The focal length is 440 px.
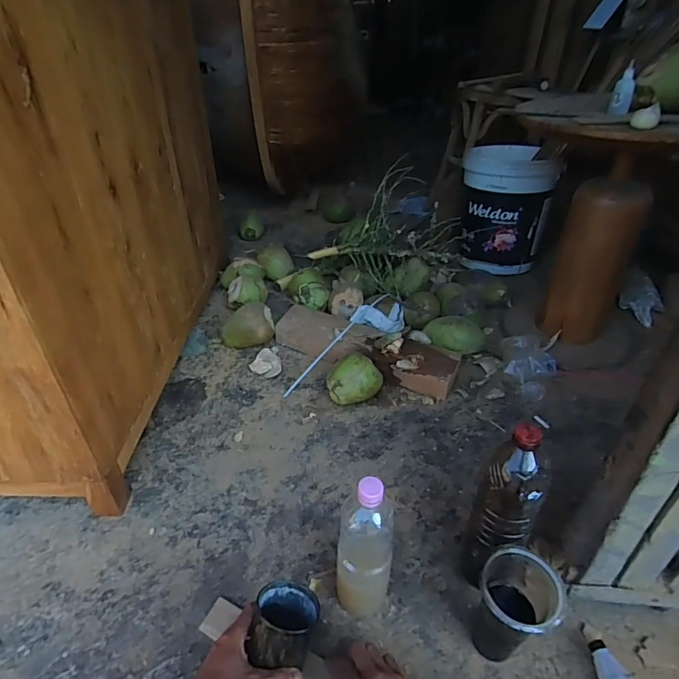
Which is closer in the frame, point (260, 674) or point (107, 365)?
point (260, 674)

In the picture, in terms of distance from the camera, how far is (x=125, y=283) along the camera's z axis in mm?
807

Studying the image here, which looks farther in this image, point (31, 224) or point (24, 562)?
point (24, 562)

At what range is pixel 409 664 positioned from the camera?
623 mm

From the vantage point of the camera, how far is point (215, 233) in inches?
53.68

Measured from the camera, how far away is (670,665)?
0.61 m

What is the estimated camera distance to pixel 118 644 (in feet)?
2.08

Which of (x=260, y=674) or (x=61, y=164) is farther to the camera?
(x=61, y=164)

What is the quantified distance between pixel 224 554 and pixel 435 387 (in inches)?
21.57

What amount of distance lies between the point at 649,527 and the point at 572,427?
442mm

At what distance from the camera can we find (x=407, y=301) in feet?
3.98

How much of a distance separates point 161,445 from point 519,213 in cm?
118.8

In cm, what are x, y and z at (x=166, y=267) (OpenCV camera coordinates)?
(-39.4, -16.3, 99.7)

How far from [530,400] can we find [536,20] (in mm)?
1741

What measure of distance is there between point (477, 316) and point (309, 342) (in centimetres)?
46.1

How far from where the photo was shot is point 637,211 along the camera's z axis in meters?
0.97

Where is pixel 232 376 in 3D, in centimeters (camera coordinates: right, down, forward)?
(-26.8, 9.2, 109.5)

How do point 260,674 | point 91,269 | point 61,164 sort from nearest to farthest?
point 260,674 < point 61,164 < point 91,269

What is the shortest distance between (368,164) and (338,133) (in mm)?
251

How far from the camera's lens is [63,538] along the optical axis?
759 mm

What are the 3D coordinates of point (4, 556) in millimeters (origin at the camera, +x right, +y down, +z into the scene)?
(-562, 365, 728)

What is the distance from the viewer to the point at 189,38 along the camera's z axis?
109.6cm

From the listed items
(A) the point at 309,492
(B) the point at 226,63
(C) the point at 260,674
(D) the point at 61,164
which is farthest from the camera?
(B) the point at 226,63
